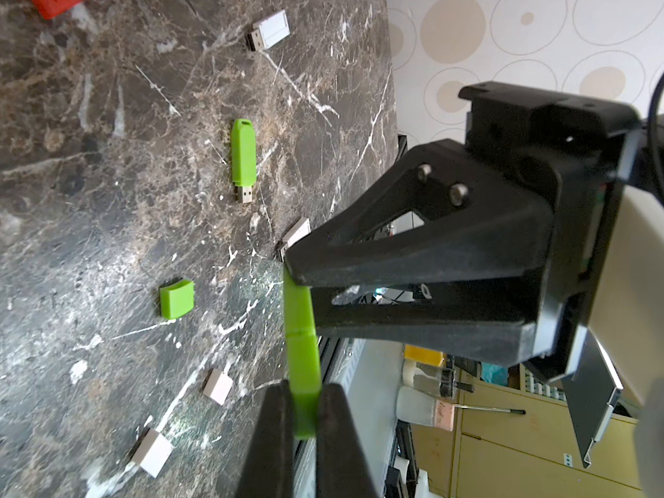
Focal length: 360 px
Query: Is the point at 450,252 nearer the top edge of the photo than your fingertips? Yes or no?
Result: Yes
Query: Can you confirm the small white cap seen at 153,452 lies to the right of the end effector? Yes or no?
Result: No
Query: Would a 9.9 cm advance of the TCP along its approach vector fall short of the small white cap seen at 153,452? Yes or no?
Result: No
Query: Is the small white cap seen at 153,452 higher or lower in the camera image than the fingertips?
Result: Lower
